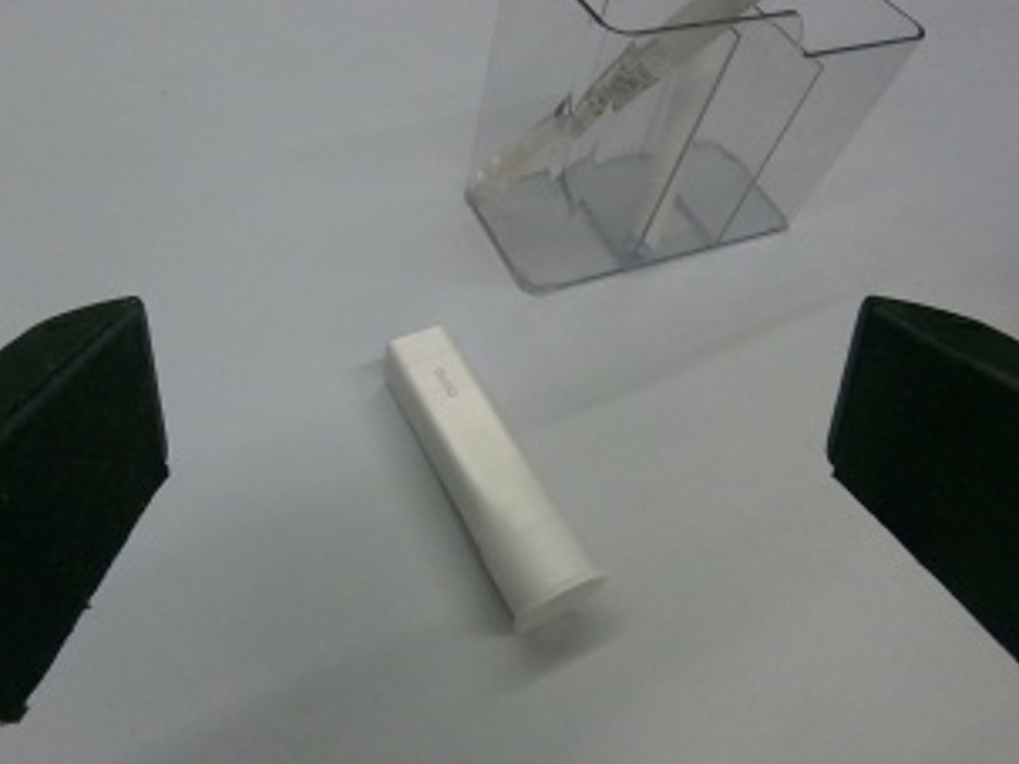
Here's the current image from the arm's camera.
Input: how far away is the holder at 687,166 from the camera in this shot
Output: 23.7 cm
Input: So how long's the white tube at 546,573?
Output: 8.9 cm
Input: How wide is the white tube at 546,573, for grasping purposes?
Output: 2.2 cm
